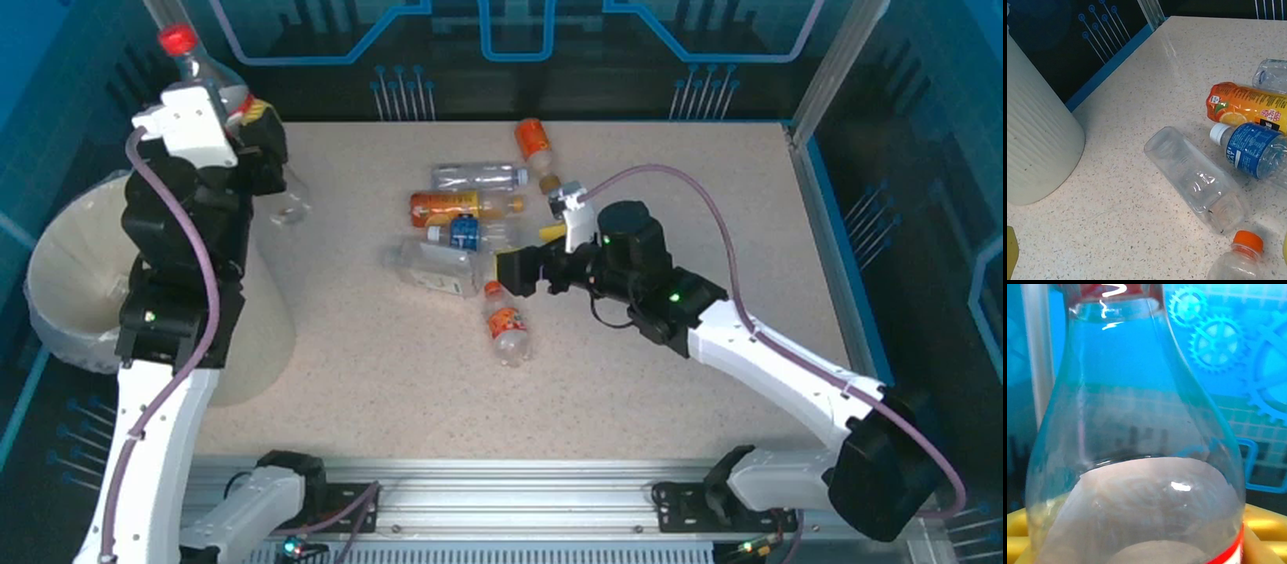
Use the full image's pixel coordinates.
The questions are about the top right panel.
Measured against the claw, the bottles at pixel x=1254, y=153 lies right.
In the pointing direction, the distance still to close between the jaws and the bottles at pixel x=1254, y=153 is 20.5cm.
